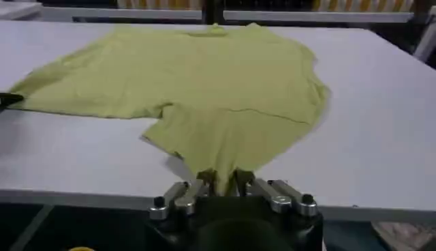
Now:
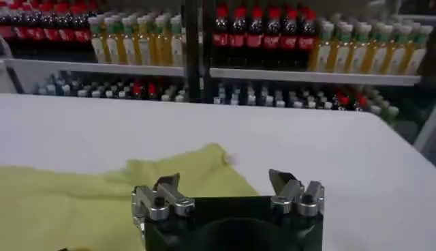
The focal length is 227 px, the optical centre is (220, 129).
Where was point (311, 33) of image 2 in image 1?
out of view
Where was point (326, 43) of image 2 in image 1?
out of view
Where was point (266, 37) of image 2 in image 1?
out of view
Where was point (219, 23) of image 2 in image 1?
out of view
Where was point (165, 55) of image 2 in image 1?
out of view
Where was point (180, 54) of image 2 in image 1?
out of view
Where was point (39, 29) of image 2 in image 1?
out of view
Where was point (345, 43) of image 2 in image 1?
out of view
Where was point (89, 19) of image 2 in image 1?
out of view
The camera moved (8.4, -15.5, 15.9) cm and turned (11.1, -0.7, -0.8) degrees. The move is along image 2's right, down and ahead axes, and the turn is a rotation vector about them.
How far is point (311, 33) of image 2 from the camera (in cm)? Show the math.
In image 1: out of view, so can't triangulate
Depth ≈ 91.7 cm
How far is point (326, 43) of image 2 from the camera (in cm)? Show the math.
In image 1: out of view, so can't triangulate
Depth ≈ 92.2 cm
